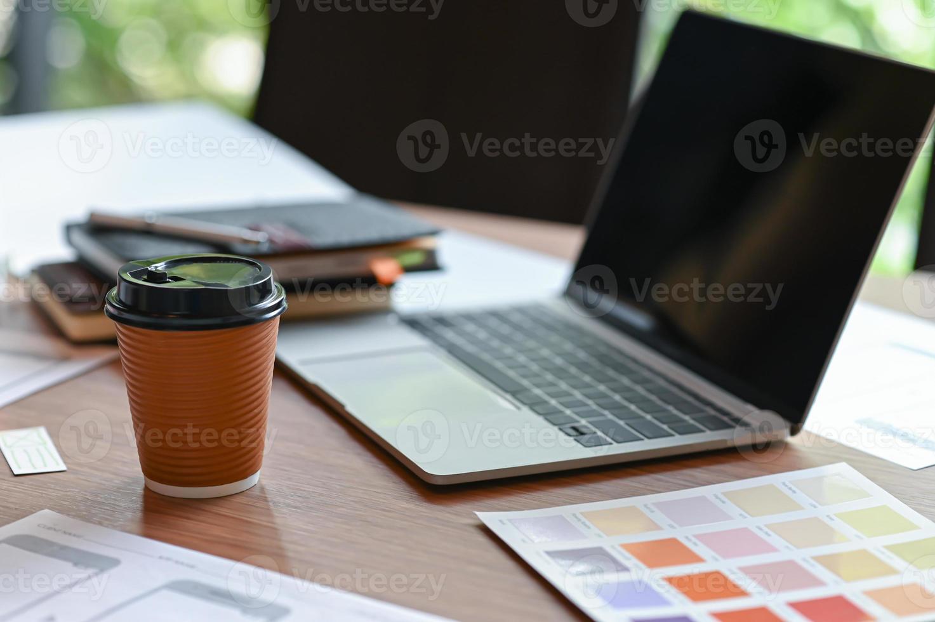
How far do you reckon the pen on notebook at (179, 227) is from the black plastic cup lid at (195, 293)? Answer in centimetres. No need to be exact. approx 30 centimetres
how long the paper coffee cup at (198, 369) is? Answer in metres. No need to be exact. 0.11 metres or so.
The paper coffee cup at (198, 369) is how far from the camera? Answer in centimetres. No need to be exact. Roughly 72 centimetres.
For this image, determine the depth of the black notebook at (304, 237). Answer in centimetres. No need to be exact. Depth: 102 centimetres.
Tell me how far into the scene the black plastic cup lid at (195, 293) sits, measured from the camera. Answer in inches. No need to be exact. Looks like 28 inches.
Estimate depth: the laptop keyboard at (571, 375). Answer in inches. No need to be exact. Somewhere near 35 inches.
